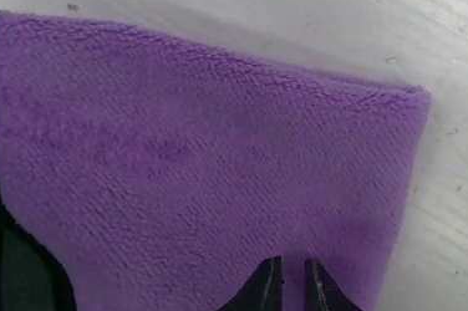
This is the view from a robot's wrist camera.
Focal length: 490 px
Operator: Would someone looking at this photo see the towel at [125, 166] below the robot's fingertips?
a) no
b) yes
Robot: a
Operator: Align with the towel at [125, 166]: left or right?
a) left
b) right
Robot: a
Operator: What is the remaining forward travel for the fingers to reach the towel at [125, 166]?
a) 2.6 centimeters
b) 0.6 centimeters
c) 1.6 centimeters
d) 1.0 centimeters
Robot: a
